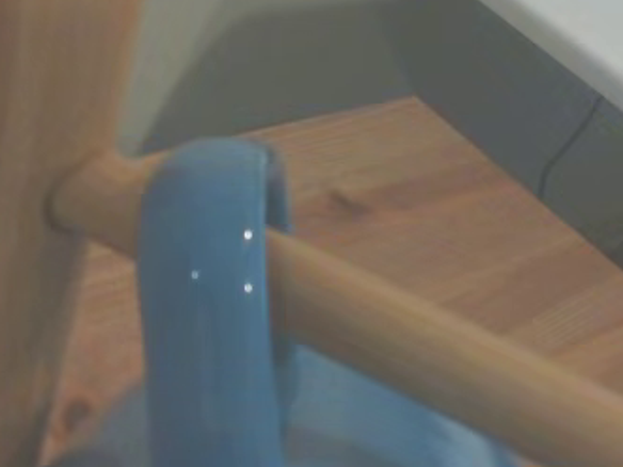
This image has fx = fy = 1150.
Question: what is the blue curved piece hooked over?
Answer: the round wooden bar

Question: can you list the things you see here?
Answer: there's a round wooden bar joined to a wooden post, a smooth blue curved piece, a wooden surface, a white edge and a thin dark line on the grey background.

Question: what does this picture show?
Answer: it's a close-up of a shiny blue curved piece looped over a round wooden bar, with a wooden surface and grey background behind it.

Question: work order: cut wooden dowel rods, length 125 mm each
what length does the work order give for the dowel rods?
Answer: the work order says 125 mm each.

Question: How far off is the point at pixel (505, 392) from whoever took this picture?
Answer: 5.6 in

